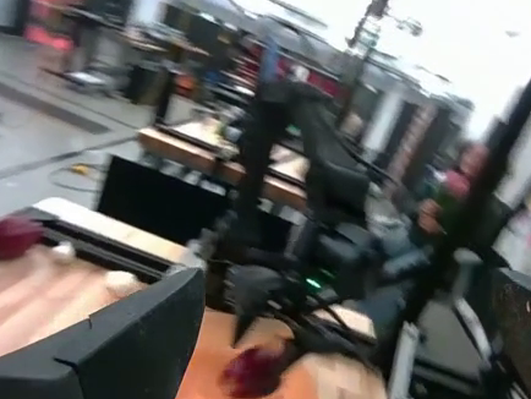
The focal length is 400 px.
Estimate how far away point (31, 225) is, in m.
0.654
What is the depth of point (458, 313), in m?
3.678
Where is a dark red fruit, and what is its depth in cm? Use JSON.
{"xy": [10, 234], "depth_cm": 61.8}
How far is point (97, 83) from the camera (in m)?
5.278
